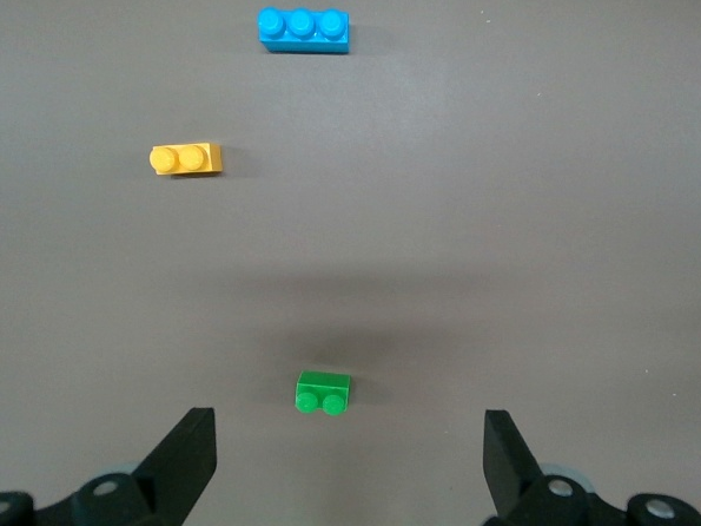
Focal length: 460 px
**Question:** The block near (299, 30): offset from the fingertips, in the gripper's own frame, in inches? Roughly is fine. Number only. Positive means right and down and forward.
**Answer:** [-3, -10, 13]

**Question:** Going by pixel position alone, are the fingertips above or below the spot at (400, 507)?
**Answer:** above

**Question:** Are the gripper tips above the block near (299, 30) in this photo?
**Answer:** no

